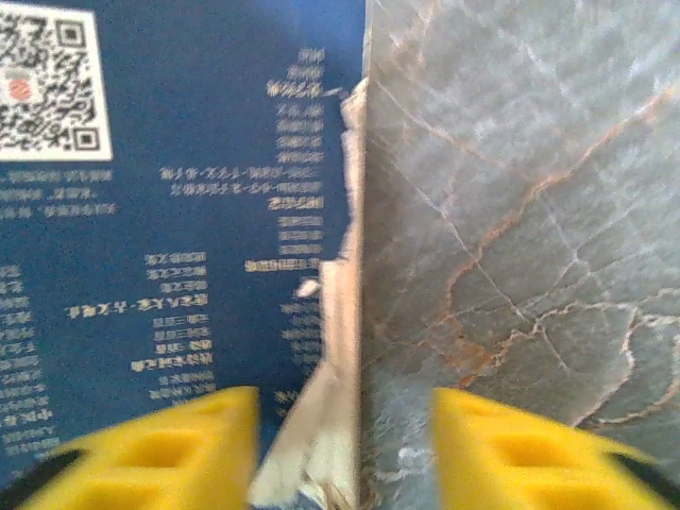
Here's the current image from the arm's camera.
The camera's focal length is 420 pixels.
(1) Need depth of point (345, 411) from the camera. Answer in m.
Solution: Depth: 0.104 m.
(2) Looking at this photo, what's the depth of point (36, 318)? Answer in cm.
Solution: The depth is 8.8 cm.
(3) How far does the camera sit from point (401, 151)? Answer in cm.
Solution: About 10.2 cm from the camera.
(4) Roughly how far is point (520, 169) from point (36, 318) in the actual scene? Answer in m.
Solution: I get 0.110 m.
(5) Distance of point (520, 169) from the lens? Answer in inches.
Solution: 3.6 in from the camera.
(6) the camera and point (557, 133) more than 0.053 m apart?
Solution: Yes.
